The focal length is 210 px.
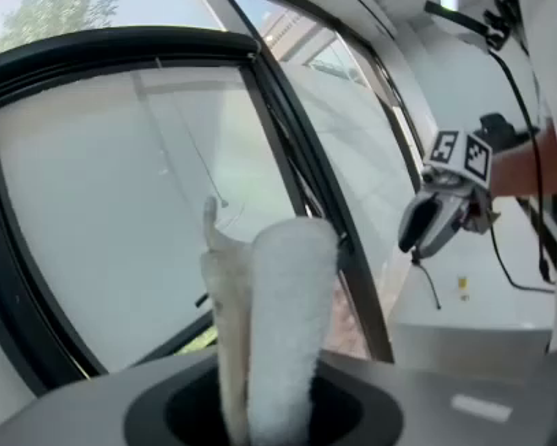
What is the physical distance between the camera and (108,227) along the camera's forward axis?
0.374 m

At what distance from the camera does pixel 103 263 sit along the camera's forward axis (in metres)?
0.352

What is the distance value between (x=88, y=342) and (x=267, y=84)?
0.938m

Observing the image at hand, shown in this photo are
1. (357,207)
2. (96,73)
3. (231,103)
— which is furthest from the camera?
(357,207)

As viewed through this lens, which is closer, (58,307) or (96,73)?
(58,307)

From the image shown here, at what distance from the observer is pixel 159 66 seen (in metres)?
0.503

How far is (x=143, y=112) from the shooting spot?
465mm

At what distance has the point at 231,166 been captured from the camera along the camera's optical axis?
2.074 ft

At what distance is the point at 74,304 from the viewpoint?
290mm

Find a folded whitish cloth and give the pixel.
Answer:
(274, 319)

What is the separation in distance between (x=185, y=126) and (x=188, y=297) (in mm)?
488

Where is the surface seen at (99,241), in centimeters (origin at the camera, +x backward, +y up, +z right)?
(-35.4, -3.4, -39.3)

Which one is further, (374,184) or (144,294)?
(374,184)

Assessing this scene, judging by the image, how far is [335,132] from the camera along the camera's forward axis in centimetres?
104.0

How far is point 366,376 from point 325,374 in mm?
15

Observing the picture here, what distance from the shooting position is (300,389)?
0.063 meters

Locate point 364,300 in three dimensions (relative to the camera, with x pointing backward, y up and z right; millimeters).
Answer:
(-798, -309, 360)

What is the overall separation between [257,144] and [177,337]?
0.662 m
